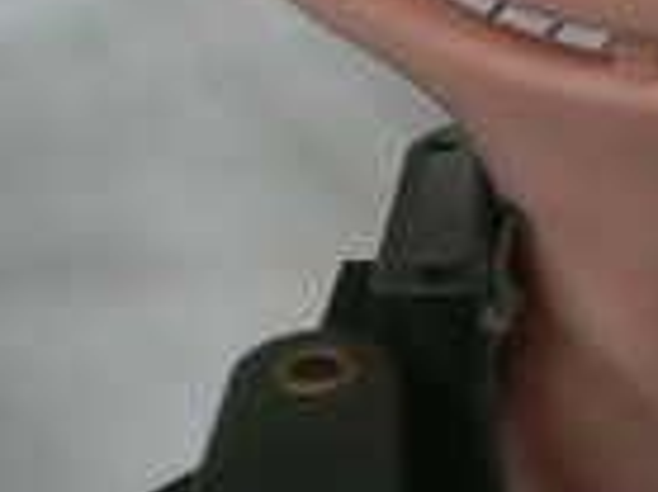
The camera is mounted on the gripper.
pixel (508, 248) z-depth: 8 cm
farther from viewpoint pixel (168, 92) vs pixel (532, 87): pixel (168, 92)
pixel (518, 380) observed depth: 9 cm
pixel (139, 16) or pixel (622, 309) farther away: pixel (139, 16)
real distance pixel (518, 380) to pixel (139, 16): 19 cm
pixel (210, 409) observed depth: 20 cm
